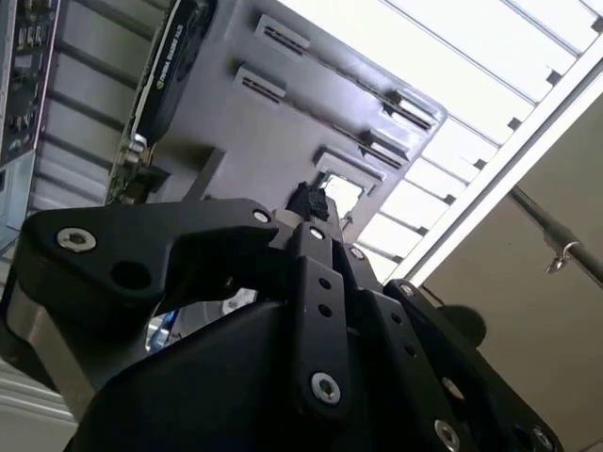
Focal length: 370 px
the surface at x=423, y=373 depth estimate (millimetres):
77
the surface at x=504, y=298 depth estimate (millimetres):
1556
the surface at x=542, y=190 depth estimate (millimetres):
1281
